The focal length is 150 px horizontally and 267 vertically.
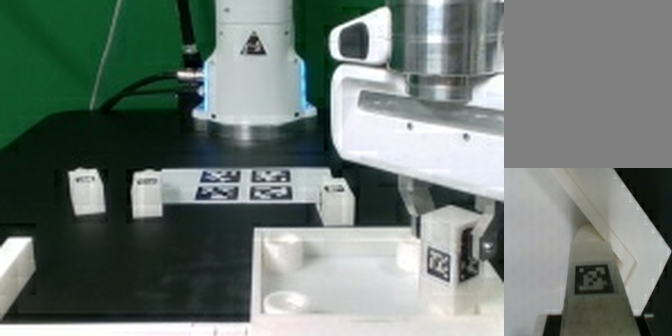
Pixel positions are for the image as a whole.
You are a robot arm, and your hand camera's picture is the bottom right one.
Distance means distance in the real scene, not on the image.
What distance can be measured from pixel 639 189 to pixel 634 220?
0.03 metres

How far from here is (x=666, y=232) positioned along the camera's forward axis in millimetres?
148

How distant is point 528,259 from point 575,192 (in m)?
0.07

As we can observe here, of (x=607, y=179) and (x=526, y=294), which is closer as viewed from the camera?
(x=607, y=179)

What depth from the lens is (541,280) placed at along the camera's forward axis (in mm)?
149

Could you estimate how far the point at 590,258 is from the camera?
94mm

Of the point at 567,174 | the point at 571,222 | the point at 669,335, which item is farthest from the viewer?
the point at 669,335

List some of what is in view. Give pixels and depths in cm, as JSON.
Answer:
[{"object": "leg", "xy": [596, 284], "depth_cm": 7.6}]

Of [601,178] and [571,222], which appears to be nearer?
[601,178]

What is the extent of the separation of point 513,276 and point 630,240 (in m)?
0.11

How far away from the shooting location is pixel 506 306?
0.15 metres

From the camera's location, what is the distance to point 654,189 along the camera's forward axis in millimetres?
139

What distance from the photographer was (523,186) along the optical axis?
0.13 meters

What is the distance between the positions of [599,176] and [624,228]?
0.099 feet

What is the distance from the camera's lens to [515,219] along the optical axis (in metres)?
0.14

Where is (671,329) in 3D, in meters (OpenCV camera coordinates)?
(0.092, 0.048, 0.169)

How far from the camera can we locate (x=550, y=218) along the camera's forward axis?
137 millimetres

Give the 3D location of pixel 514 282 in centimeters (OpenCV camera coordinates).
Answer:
(-7.3, 1.7, 14.7)
